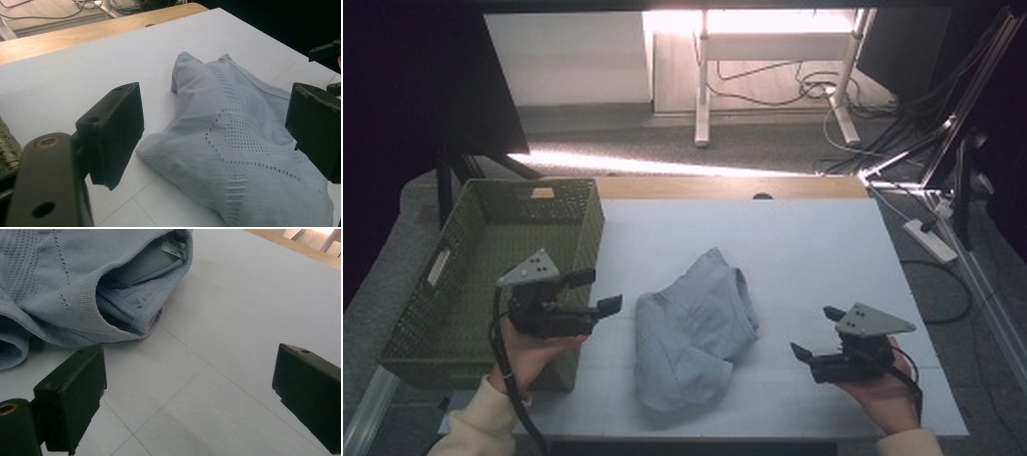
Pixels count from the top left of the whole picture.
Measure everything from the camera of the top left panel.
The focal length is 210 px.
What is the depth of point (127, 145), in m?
0.09
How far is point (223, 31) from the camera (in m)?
0.56
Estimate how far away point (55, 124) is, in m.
0.27
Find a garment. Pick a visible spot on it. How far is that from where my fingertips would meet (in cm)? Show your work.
Where the fingertips would meet: pixel (209, 107), depth ≈ 10.8 cm
Garment: pixel (238, 145), depth ≈ 21.0 cm
Forward = object depth − fingertip depth = 21.0 − 10.8 = 10.2 cm
Right of the fingertips ≈ 3.3 cm
Down from the fingertips ≈ 3.4 cm
Total distance = √(forward² + right² + down²) = √(10.2² + 3.3² + 3.4²) = 11.2 cm
